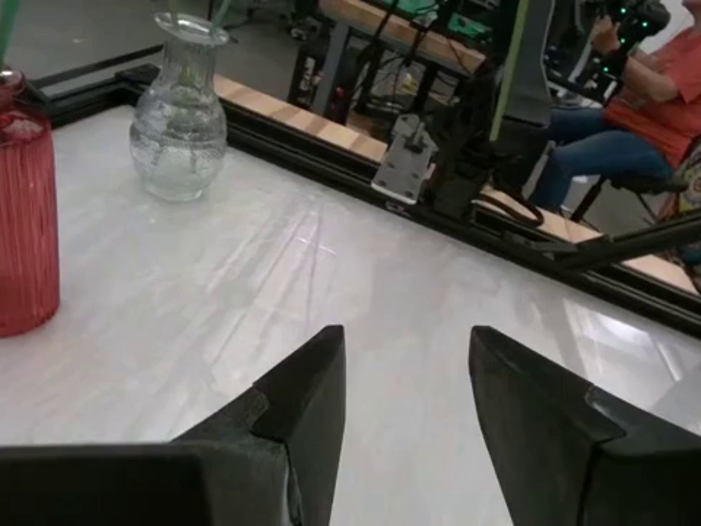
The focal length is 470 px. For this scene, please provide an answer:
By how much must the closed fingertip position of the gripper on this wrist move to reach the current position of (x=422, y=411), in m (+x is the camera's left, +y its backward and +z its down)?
(-0.033, -0.192, 0.075)

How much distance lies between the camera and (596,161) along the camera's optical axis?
1.87 metres

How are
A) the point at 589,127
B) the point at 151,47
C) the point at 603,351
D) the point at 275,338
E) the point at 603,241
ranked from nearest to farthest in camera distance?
the point at 275,338, the point at 603,351, the point at 603,241, the point at 589,127, the point at 151,47

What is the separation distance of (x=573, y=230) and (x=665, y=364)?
23.5 centimetres

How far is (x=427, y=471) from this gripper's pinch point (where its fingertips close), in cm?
18.8

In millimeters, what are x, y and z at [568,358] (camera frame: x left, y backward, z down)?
(-186, -394, 81)

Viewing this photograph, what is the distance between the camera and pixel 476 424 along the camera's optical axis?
0.31 meters

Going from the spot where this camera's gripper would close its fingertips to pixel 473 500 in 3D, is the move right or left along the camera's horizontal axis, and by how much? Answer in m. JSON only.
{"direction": "right", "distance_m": 0.056}

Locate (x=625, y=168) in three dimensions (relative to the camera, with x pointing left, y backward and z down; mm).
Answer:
(-1115, -1872, -381)

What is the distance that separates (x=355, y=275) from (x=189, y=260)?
131 millimetres

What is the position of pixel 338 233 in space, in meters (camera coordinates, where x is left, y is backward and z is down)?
(0.011, -0.435, -0.027)

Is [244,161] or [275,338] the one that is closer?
[275,338]

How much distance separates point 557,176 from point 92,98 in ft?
5.90

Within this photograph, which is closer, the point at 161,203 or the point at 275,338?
the point at 275,338

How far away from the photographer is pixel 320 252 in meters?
0.40

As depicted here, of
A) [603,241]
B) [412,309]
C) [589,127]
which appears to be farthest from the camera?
[589,127]

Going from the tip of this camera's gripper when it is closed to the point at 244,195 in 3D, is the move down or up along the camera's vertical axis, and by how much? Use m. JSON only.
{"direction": "up", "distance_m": 0.082}

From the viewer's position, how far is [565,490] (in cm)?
6.4

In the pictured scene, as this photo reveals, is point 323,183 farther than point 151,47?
No

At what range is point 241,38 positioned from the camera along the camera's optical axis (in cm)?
362.6

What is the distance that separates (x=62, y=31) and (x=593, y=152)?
2.96 m

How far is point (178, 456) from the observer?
0.115 feet

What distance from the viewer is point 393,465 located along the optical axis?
264mm

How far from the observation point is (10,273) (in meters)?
0.23

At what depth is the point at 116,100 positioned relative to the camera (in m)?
0.49

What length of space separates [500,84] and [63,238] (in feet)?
1.21

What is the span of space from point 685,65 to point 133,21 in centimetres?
331.9
